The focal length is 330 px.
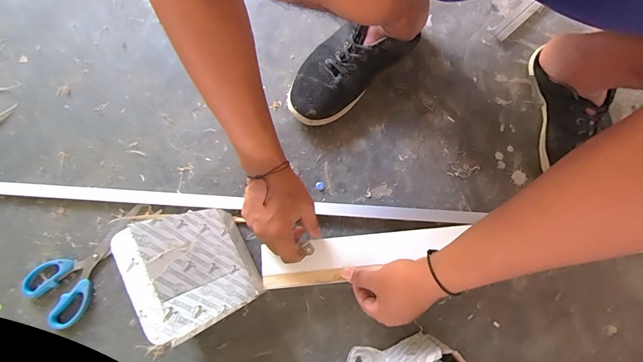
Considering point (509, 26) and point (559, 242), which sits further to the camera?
point (509, 26)

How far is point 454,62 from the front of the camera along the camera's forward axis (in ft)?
1.855

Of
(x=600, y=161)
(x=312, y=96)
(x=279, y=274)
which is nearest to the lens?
(x=600, y=161)

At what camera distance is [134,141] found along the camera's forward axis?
0.529 m

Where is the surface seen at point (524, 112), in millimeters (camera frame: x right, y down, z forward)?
(335, -113, 548)

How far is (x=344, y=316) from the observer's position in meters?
0.474

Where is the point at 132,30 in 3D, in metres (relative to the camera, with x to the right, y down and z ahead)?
(-0.327, -0.260, 0.575)

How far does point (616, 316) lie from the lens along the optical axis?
477 mm

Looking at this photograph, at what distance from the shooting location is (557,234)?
0.247 metres

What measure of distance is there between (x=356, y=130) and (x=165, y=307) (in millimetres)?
362

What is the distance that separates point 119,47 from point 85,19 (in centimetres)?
8.8

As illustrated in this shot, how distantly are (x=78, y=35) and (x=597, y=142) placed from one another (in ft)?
2.418

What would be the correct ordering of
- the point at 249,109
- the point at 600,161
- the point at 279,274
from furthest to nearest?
1. the point at 279,274
2. the point at 249,109
3. the point at 600,161

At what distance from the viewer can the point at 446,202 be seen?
1.676 ft

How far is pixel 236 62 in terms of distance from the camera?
0.335m

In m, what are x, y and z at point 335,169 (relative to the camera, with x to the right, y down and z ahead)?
(0.022, -0.018, 0.521)

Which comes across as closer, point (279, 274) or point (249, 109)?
point (249, 109)

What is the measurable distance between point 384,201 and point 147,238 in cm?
32.2

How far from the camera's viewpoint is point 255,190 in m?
0.407

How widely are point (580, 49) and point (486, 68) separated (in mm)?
129

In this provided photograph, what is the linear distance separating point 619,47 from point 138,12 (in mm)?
715

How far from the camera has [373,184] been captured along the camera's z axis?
1.692 feet

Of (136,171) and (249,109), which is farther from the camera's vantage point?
(136,171)
